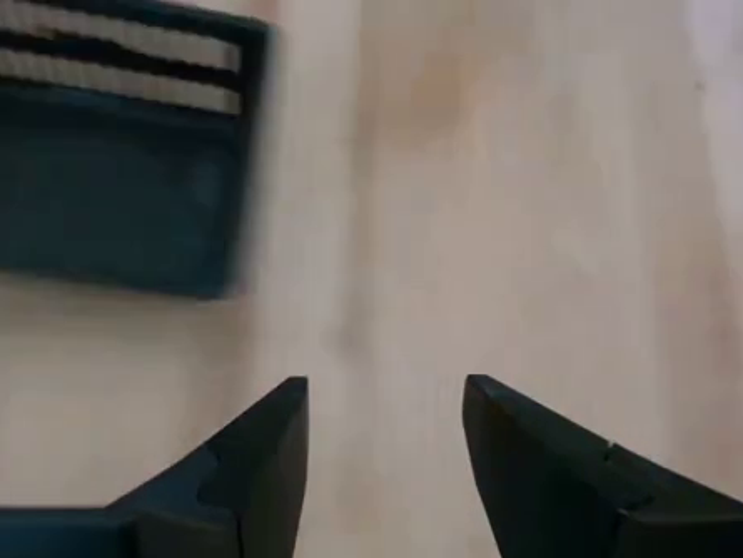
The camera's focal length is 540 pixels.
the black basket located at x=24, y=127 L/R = left
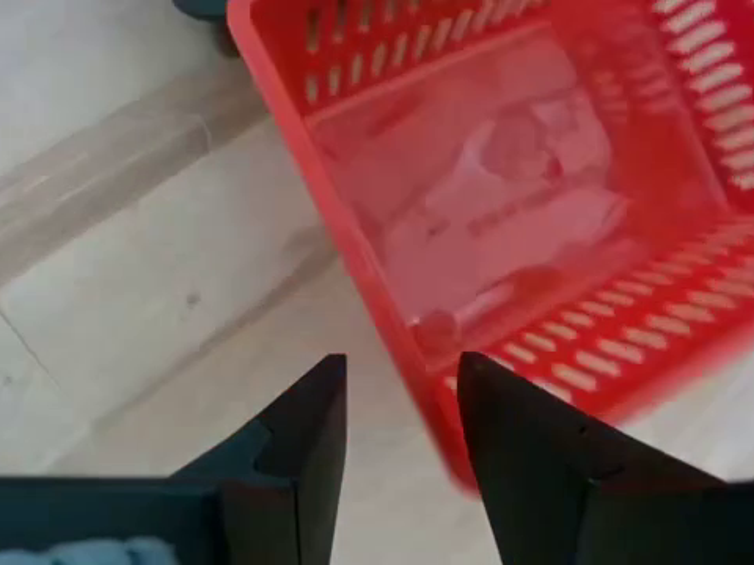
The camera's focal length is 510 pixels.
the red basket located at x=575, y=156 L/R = right
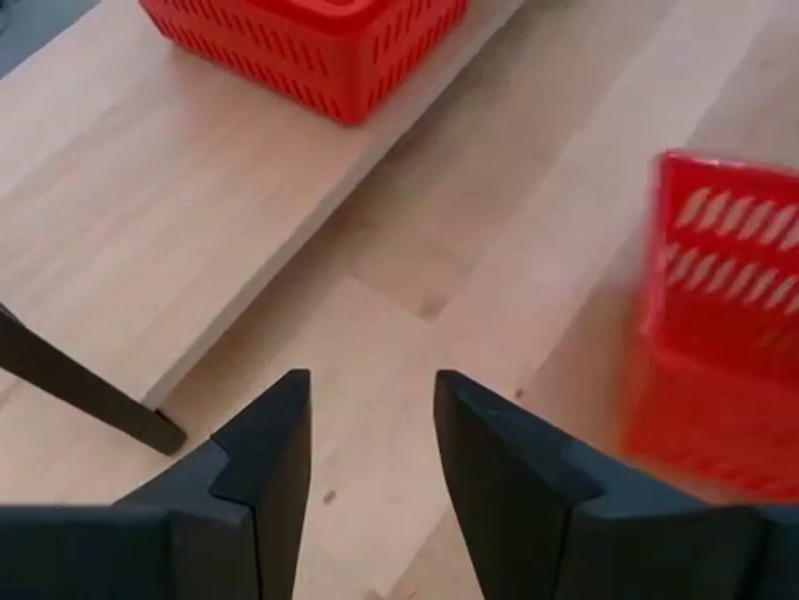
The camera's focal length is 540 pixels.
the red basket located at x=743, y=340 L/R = right
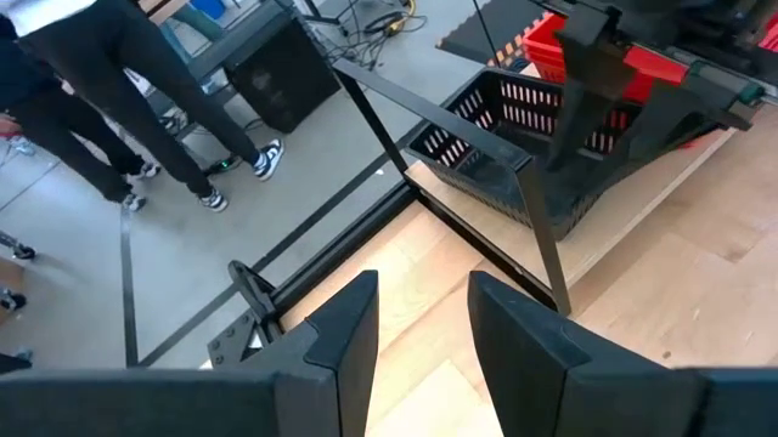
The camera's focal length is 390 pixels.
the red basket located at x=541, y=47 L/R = right
